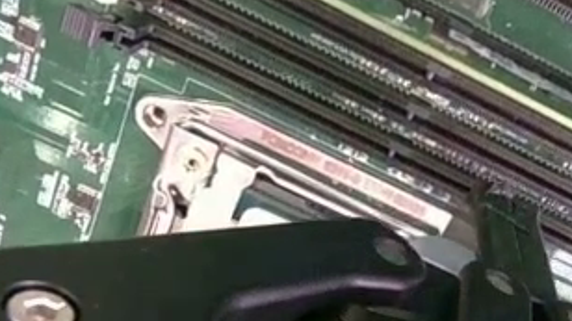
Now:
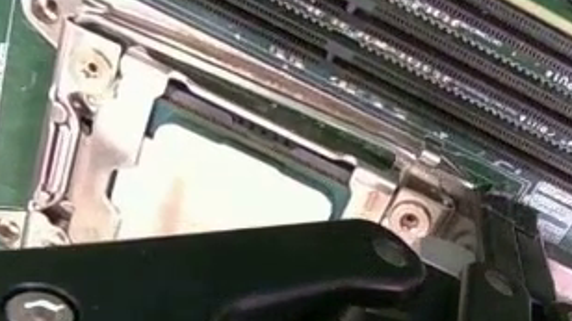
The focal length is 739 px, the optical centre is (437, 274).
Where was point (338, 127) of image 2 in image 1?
[393, 207]
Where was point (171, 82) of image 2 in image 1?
[258, 175]
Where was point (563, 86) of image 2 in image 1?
out of view
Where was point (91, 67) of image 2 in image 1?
[191, 163]
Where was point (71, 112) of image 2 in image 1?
[169, 199]
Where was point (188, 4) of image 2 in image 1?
[274, 112]
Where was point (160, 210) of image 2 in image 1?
hidden
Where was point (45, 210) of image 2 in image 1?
hidden
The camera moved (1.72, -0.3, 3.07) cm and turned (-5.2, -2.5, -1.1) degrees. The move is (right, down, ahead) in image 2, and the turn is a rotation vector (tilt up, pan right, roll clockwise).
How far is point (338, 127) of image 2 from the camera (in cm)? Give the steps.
Match in image 1: (393, 207)
Lens distortion: small
Without the rotation = (393, 207) rotated by (5.2, 2.5, 1.1) degrees = (427, 138)
Parallax in x = 427 - 338 = 89 px
Pixels from centre = 427 - 437 = -10 px
Depth = (focal length * move right - pixels from centre * move ahead) / parallax = (739 * 1.72 - (-10) * 3.07) / 89 = (1271.08 - (-30.7)) / 89 = 1301.78 / 89 = 14.6 cm
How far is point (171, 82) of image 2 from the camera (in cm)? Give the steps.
Match in image 1: (258, 175)
Lens distortion: small
Without the rotation = (258, 175) rotated by (5.2, 2.5, 1.1) degrees = (292, 104)
Parallax in x = 292 - 171 = 121 px
Pixels from centre = 292 - 437 = -145 px
Depth = (focal length * move right - pixels from centre * move ahead) / parallax = (739 * 1.72 - (-145) * 3.07) / 121 = (1271.08 - (-445.15)) / 121 = 1716.23 / 121 = 14.2 cm
